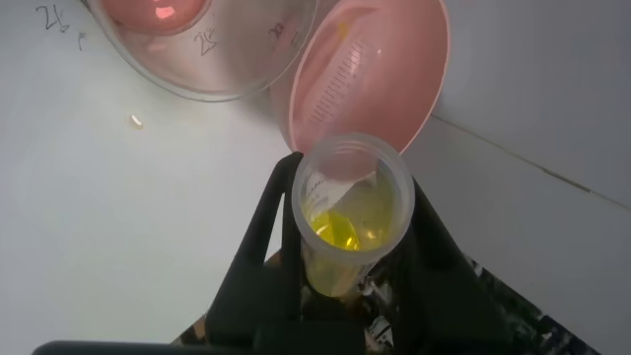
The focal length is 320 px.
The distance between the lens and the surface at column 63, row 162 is 19.7 centimeters.
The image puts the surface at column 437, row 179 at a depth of 52.8 centimeters.
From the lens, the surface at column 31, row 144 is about 18.3 centimeters away.
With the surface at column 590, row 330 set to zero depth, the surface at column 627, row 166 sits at -20.0 centimeters.
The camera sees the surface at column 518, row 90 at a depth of 30.1 centimeters.
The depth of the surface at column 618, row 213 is 30.3 centimeters.
